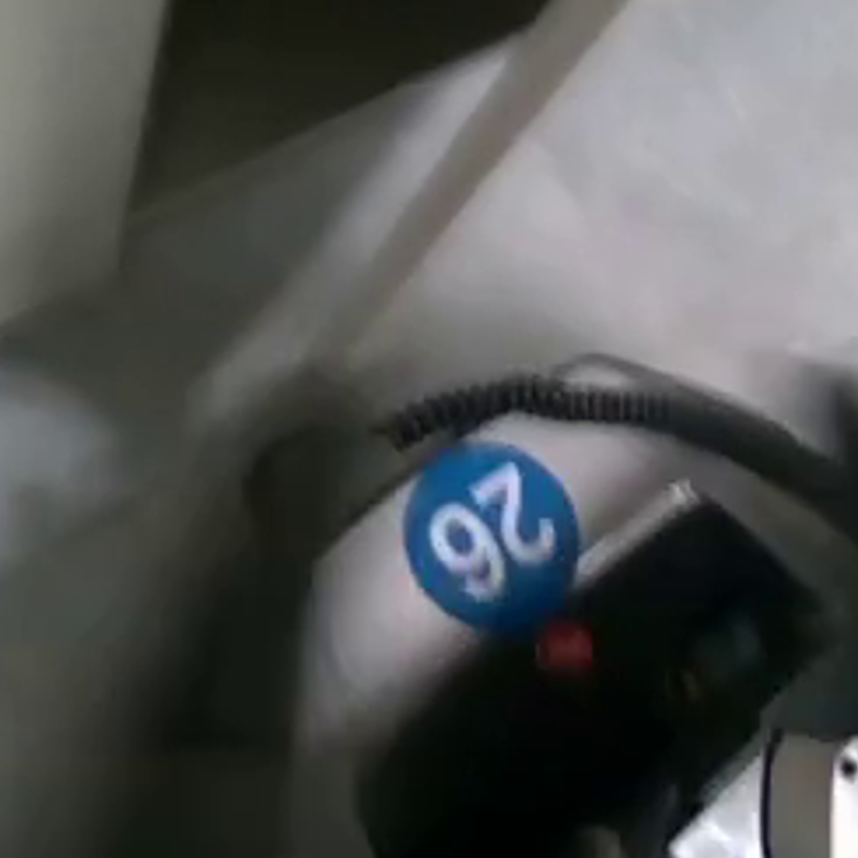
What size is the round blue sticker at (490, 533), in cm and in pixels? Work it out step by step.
Real span ≈ 9.8 cm
Opposite edges: (426, 470), (560, 603)
Span in pixels = sqrt((560 - 426)^2 + (603 - 470)^2) = 189 px
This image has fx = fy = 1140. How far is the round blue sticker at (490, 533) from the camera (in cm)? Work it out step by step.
Depth = focal length * real span / span in pixels = 1140 * 9.8 / 189 = 59.1 cm
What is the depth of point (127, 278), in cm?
76.9
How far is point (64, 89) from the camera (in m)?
0.464
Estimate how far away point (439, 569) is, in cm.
55.6
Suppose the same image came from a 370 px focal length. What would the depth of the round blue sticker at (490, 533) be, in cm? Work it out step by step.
Depth = focal length * real span / span in pixels = 370 * 9.8 / 189 = 19.2 cm
